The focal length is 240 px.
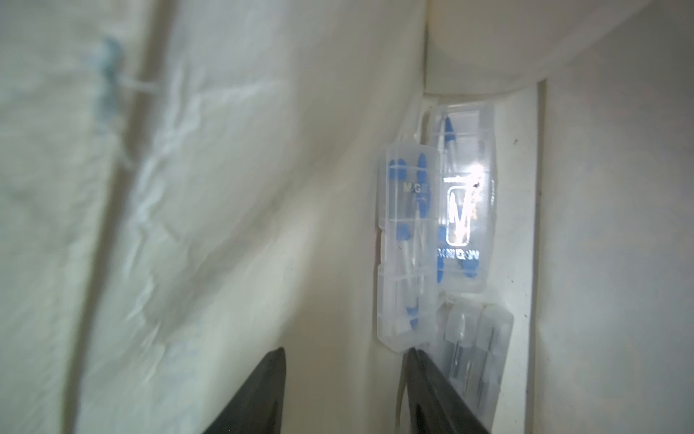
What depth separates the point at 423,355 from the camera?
8.7cm

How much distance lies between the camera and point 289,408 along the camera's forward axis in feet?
0.35

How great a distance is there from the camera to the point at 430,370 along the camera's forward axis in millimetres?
79

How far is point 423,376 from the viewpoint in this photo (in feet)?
0.25

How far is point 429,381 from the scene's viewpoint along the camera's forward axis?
0.244ft
